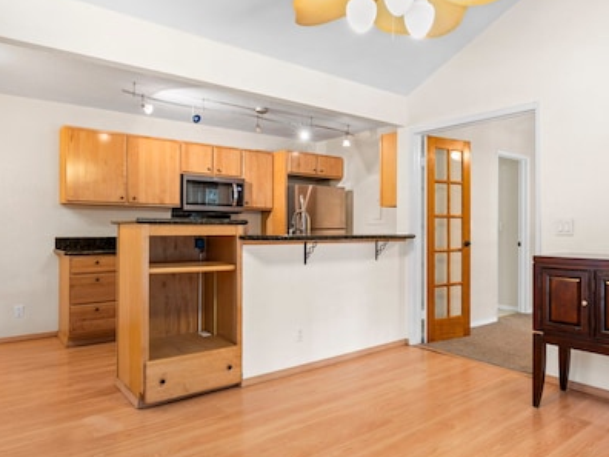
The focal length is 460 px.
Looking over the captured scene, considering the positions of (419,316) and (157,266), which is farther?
(419,316)

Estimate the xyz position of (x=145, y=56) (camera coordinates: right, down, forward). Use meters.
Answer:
(-1.00, -1.08, 3.18)

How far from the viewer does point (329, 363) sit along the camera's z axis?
377 centimetres

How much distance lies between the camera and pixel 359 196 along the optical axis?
6.12 m

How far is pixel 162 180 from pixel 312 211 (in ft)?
5.86

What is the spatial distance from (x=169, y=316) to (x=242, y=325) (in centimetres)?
60

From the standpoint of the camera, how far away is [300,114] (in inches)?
211

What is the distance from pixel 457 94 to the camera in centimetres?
397

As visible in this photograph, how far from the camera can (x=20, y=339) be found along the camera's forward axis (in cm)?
491

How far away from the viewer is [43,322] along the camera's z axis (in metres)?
5.04

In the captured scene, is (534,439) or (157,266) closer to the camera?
(534,439)

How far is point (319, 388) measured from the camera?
3.22 meters

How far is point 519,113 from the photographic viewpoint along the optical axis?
3.49 meters

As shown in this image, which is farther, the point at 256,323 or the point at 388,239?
the point at 388,239

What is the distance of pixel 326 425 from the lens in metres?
2.58

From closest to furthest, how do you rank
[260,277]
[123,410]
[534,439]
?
[534,439] → [123,410] → [260,277]

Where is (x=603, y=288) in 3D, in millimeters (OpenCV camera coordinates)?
(1703, 340, 2455)

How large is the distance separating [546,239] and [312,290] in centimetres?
183

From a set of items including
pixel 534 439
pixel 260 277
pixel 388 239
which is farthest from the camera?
pixel 388 239

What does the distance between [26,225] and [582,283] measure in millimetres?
5048

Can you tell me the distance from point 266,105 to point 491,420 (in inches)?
149

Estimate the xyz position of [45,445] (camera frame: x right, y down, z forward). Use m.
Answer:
(-1.33, 1.13, 2.47)

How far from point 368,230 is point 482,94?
251 cm
